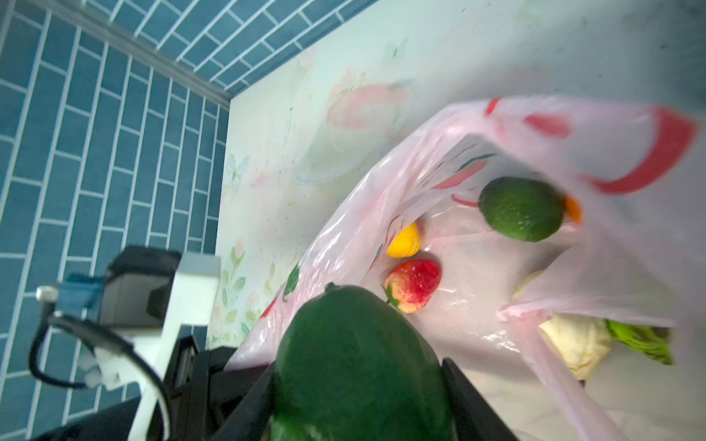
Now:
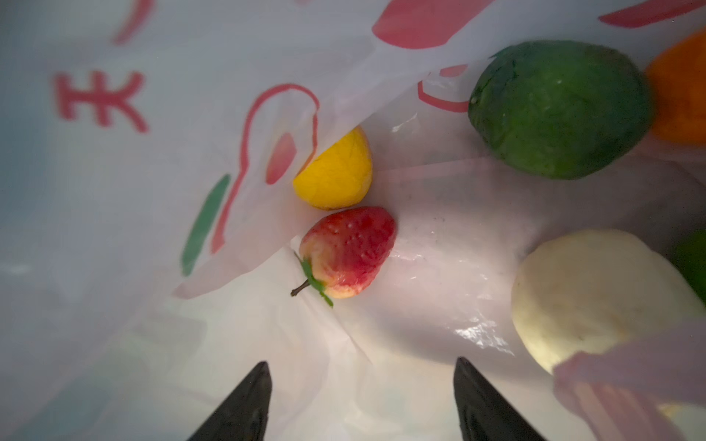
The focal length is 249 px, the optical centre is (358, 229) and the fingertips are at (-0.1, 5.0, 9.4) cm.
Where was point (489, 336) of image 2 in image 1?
[503, 340]
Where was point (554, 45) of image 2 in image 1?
[514, 178]
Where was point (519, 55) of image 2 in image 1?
[497, 182]
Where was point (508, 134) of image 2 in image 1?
[494, 220]
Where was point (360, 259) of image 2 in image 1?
[419, 287]
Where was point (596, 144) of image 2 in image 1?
[535, 224]
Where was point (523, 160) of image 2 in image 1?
[506, 232]
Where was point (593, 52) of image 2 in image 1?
[531, 183]
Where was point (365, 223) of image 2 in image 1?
[421, 268]
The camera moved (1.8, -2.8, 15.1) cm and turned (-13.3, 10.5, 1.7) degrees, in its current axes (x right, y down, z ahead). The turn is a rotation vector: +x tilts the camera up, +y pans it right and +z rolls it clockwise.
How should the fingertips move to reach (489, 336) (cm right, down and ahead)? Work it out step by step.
Match in image 1: (503, 340)
Lens distortion: small
Corrected for the turn = (503, 340) rotated by (13.3, -10.5, -1.7) degrees = (442, 267)
Parallax in y = 267 - 336 = -69 px
Pixels from centre = 267 - 229 = 38 px
Depth = (focal length · move down - pixels from centre · move ahead) / parallax = (249 · (-2.8) - 38 · 15.1) / (-69) = (-697.2 - 573.8) / (-69) = -1271 / (-69) = 18.4 cm
Right of the camera ≈ 9.7 cm
Down from the camera ≈ 7.4 cm
From the fingertips = (right, down, depth) - fingertips = (9.7, 7.4, 18.4) - (-0.1, 5.0, 9.4) = (9.8, 2.4, 9.0) cm
Between the fingers? no
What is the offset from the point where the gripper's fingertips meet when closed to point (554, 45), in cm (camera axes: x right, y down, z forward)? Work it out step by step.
Match in image 1: (514, 178)
Lens distortion: small
Corrected for the turn = (514, 178) rotated by (13.3, -10.5, -1.7) degrees = (463, 118)
Parallax in x = 463 - 554 = -91 px
Pixels from centre = 463 - 358 = 105 px
Depth = (focal length · move right - pixels from centre · move ahead) / parallax = (249 · 1.8 - 105 · 15.1) / (-91) = (448.2 - 1585.5) / (-91) = -1137.3 / (-91) = 12.5 cm
Right of the camera ≈ 9.8 cm
Down from the camera ≈ -8.7 cm
From the fingertips = (right, down, depth) - fingertips = (9.8, -8.7, 12.5) - (-0.1, 5.0, 9.4) = (9.9, -13.7, 3.1) cm
Between the fingers? no
